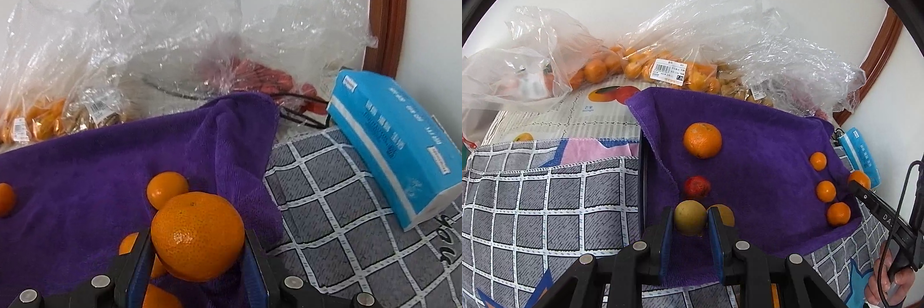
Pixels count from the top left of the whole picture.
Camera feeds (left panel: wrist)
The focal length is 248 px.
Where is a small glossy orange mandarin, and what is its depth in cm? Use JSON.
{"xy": [197, 235], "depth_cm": 10.1}
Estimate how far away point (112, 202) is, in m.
0.217
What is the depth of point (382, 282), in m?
0.123
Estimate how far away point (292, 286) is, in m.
0.073
